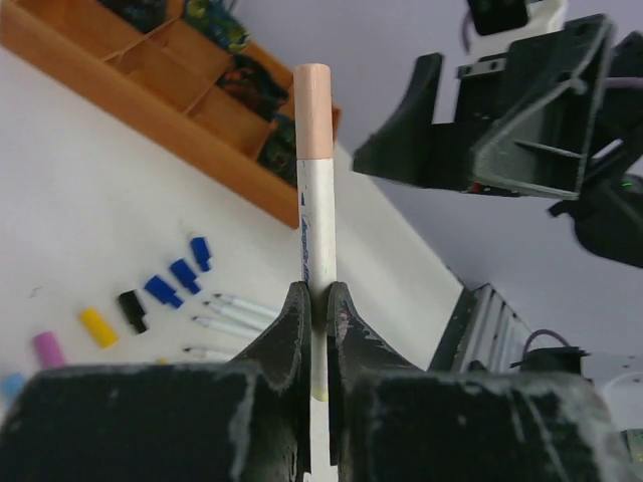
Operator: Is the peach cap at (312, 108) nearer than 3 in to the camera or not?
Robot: No.
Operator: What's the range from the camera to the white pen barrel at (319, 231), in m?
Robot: 0.132 m.
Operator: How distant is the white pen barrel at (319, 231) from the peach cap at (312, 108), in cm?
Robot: 4.0 cm.
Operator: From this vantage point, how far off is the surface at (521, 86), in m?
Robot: 0.246 m.
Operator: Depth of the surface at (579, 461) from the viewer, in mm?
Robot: 29 mm.
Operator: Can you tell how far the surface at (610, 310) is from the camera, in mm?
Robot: 648 mm.
